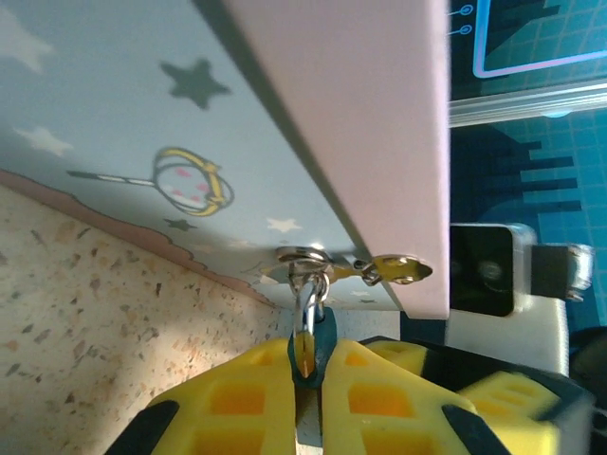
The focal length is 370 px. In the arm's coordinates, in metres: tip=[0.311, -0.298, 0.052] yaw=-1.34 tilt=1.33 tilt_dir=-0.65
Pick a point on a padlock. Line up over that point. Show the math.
Padlock: at (304, 327)
Going straight down, the gripper lands at: (174, 353)
Offset right in the image ≈ -0.015 m (measured in the arm's xy plane; from this camera angle, the point appears right of the landing spot)
Offset up in the image ≈ 0.010 m
Image right, in the arm's axes = (cos(yaw), sin(yaw)) = (cos(-1.34), sin(-1.34)) = (0.229, -0.973)
Image up, in the arm's axes = (-sin(yaw), cos(yaw)) = (0.973, 0.229)
Move = offset right · image right + offset up · image up = -0.015 · (0.229, -0.973) + 0.010 · (0.973, 0.229) = (0.006, 0.017) m
Target = tip + move = (0.311, -0.298) + (0.006, 0.017) = (0.317, -0.281) m
Length of the move = √(0.006² + 0.017²) = 0.018 m
Lined up before the move (within 0.02 m)? 0.018 < 0.02, so yes
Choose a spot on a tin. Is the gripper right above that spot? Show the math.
Tin: at (142, 114)
Going straight down, the gripper lands at: (174, 353)
Offset right in the image ≈ -0.059 m
Offset up in the image ≈ 0.039 m
Image right, in the arm's axes = (cos(yaw), sin(yaw)) = (cos(-1.34), sin(-1.34)) = (0.229, -0.973)
Image up, in the arm's axes = (-sin(yaw), cos(yaw)) = (0.973, 0.229)
Move = offset right · image right + offset up · image up = -0.059 · (0.229, -0.973) + 0.039 · (0.973, 0.229) = (0.024, 0.066) m
Target = tip + move = (0.311, -0.298) + (0.024, 0.066) = (0.335, -0.232) m
Length of the move = √(0.024² + 0.066²) = 0.070 m
Lined up (within 0.02 m)? 0.070 ≥ 0.02, so no
